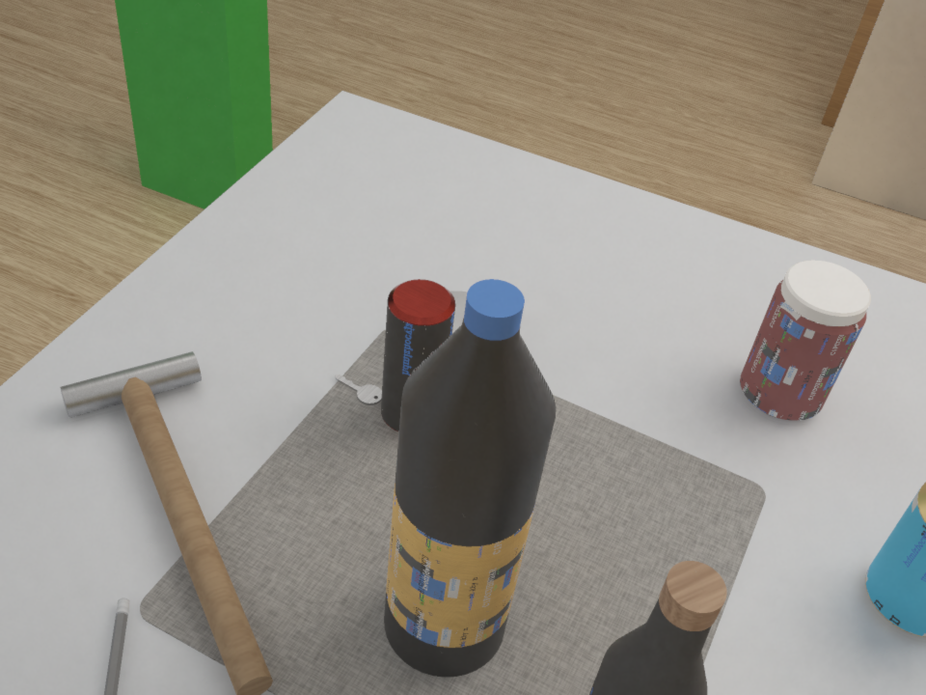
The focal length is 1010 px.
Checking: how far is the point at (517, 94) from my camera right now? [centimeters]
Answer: 263.1 cm
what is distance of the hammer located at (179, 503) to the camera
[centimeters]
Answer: 75.7 cm
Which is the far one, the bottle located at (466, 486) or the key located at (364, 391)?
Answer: The key
